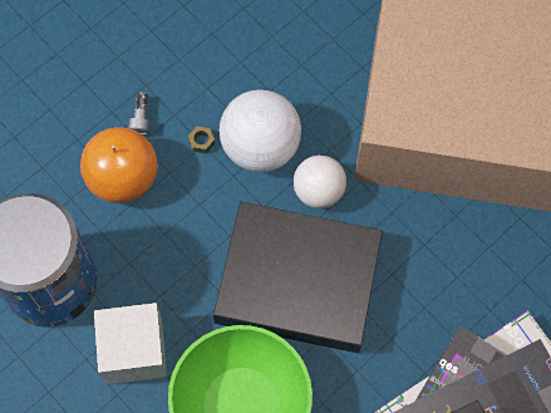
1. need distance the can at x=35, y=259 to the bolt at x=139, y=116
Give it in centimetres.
About 19.0 cm
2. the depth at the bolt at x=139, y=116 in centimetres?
About 94.1 cm
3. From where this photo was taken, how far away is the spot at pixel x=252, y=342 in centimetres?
About 86.8 cm
